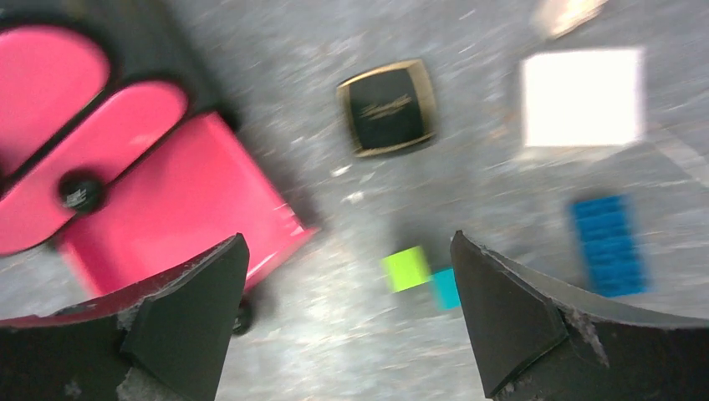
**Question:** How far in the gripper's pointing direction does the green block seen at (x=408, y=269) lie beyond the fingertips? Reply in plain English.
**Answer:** The green block seen at (x=408, y=269) is 4 cm ahead.

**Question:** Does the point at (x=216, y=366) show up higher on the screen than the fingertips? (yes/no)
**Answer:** No.

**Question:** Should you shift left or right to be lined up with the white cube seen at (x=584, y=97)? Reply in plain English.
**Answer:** For the white cube seen at (x=584, y=97), it's right.

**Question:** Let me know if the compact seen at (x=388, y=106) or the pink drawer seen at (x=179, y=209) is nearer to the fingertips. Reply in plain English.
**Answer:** The compact is the nearer one.

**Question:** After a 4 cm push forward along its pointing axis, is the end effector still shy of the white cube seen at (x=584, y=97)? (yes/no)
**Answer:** yes

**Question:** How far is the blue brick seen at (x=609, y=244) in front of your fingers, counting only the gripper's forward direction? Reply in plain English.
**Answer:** Looks like 4 cm.

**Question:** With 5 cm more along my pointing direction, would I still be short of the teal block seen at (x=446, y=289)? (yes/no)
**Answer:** no

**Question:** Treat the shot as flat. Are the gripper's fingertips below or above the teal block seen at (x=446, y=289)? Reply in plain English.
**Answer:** In the shot, the gripper's fingertips are above the teal block seen at (x=446, y=289).

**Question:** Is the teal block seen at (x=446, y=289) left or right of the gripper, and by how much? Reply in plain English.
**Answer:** Roughly 6 cm right.

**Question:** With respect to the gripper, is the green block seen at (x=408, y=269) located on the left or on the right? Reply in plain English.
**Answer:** Going by the photo, right.

